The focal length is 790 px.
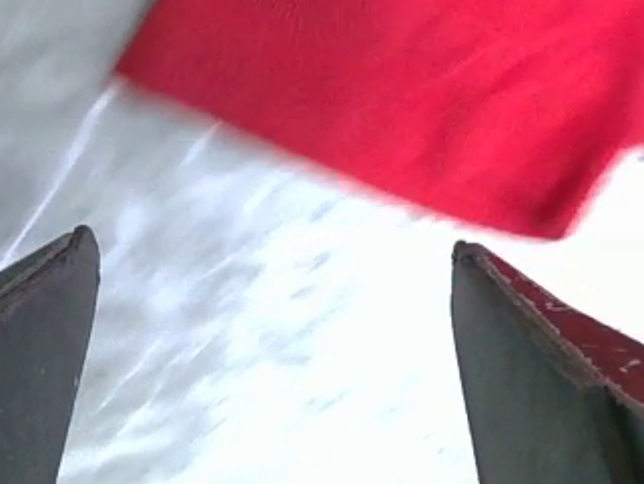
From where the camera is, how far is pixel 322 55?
0.205 metres

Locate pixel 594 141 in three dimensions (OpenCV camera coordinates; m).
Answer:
(0.097, -0.036, 0.279)

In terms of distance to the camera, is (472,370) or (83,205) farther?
(83,205)

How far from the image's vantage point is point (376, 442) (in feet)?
1.042

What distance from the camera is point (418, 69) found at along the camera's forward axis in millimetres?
229

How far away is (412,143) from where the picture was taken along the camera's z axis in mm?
244

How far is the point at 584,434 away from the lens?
8.2 cm

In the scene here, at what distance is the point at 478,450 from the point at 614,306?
0.280 metres

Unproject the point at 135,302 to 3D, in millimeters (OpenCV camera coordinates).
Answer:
(-51, 16, 215)

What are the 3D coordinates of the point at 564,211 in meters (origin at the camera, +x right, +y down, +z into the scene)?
(0.088, -0.011, 0.287)

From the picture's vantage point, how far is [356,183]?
24.0 centimetres

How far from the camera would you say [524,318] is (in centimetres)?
10.5

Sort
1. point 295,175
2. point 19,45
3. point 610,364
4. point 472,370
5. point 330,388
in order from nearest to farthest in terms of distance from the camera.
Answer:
point 610,364 → point 472,370 → point 19,45 → point 295,175 → point 330,388

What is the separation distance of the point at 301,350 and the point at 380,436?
7.2 cm

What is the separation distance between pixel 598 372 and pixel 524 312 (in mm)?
21

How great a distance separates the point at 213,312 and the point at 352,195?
55mm

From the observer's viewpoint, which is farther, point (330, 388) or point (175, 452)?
point (330, 388)

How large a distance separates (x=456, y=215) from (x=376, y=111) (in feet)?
0.208

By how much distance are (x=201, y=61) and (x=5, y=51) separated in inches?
1.74

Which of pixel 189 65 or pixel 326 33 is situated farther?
pixel 326 33

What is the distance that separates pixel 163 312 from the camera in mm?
222

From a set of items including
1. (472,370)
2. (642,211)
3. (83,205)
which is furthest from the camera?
(642,211)

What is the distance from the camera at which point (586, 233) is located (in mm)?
338
